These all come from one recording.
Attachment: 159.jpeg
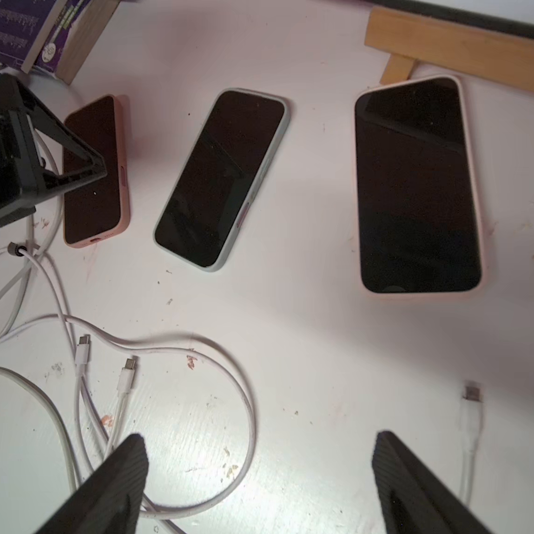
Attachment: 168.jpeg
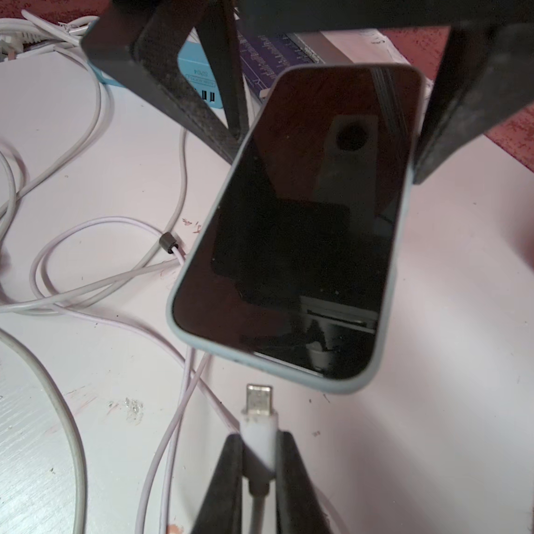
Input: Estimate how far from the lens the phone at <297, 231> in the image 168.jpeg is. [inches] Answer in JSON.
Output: {"result_in": 4.5}
